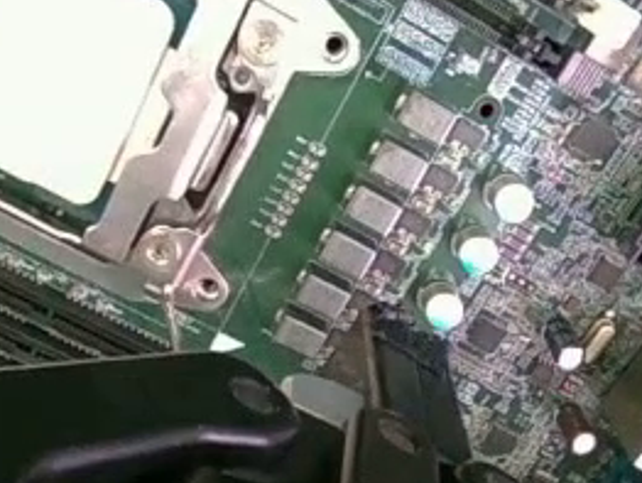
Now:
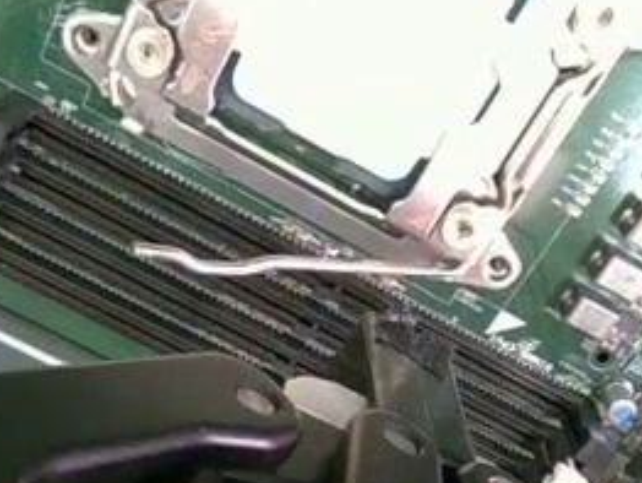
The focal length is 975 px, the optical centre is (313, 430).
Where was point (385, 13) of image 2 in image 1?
[53, 41]
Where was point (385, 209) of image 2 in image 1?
[81, 233]
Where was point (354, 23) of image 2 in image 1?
[24, 51]
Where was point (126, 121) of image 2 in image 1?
out of view
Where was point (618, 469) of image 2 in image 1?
out of view
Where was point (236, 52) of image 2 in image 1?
out of view
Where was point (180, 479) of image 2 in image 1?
on the gripper
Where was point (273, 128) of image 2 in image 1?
out of view
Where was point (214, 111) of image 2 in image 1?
out of view
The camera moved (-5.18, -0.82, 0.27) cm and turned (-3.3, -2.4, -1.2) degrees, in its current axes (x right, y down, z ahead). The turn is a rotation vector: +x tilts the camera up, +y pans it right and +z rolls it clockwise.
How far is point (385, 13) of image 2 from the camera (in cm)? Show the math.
Same point in image 1: (53, 41)
Lens distortion: small
With the camera's turn undone = (53, 41) rotated by (3.3, 2.4, 1.2) degrees = (99, -26)
Disparity in x = 99 - 385 = -286 px
Pixels from centre = 99 - 313 = -214 px
Depth = (focal length * move right - pixels from centre * move ahead) / disparity = (975 * (-5.18) - (-214) * 0.27) / (-286) = (-5050.5 - (-57.78)) / (-286) = -4992.72 / (-286) = 17.5 cm
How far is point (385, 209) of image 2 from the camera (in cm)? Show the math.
Same point in image 1: (81, 233)
Lens distortion: small
With the camera's turn undone = (81, 233) rotated by (3.3, 2.4, 1.2) degrees = (126, 171)
Disparity in x = 126 - 385 = -259 px
Pixels from centre = 126 - 313 = -187 px
Depth = (focal length * move right - pixels from centre * move ahead) / disparity = (975 * (-5.18) - (-187) * 0.27) / (-259) = (-5050.5 - (-50.49)) / (-259) = -5000.01 / (-259) = 19.3 cm
